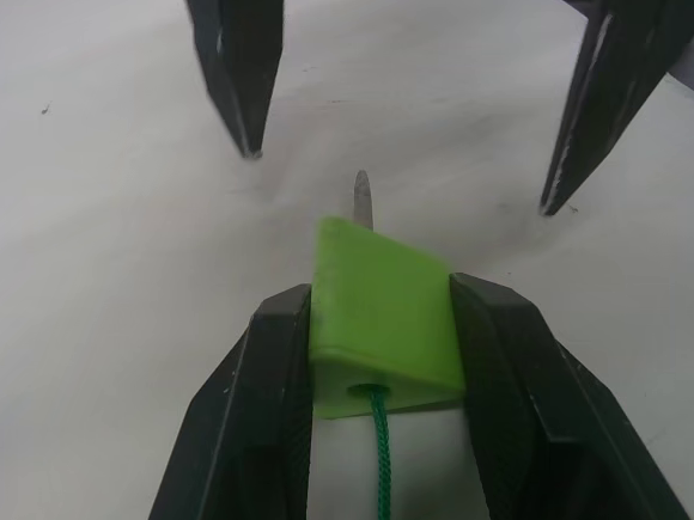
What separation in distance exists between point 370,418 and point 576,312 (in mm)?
47

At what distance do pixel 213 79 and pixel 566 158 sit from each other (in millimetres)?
81

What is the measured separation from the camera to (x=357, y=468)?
0.087 meters

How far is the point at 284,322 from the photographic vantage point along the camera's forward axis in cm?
7.4

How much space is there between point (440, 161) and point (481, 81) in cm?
3.7

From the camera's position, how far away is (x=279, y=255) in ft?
0.386

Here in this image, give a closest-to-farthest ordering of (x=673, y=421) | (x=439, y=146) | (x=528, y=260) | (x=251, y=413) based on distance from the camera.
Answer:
(x=251, y=413)
(x=673, y=421)
(x=528, y=260)
(x=439, y=146)

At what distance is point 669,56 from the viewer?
80 millimetres

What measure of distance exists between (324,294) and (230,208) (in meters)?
0.059

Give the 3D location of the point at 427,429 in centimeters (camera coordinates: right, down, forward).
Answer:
(1.5, 3.2, 8.9)

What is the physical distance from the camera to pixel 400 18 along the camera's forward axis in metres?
0.174

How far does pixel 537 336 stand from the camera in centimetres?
7.0

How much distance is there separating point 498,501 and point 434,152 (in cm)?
8.9

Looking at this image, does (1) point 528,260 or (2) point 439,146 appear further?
(2) point 439,146

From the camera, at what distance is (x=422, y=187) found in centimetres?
12.3

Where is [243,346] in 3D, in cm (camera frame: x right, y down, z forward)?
(-1.6, 1.3, 7.1)

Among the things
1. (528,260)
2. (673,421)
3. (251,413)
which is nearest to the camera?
(251,413)

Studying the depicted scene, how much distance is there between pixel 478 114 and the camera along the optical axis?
136mm

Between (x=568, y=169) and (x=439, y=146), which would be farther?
(x=439, y=146)

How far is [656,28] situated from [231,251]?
0.099 m

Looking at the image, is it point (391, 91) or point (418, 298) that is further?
point (391, 91)

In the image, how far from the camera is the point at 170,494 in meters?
0.056

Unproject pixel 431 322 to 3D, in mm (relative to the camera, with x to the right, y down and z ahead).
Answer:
(16, 12, 90)
